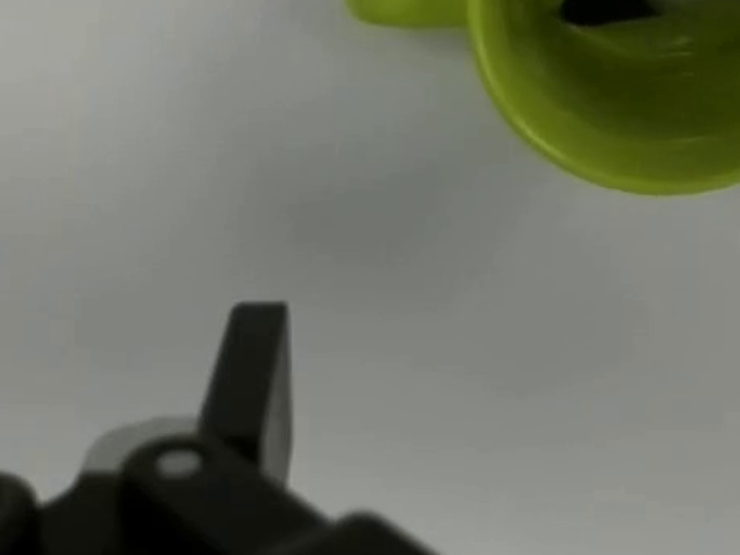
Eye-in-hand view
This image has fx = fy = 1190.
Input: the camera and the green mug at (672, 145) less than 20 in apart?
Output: yes
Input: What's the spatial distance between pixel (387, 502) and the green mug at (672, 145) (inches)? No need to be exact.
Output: 9
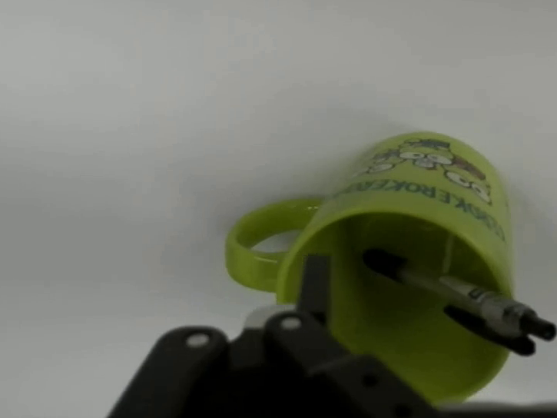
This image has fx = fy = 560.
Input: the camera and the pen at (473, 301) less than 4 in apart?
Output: no
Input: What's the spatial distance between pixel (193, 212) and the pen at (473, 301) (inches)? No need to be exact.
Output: 7
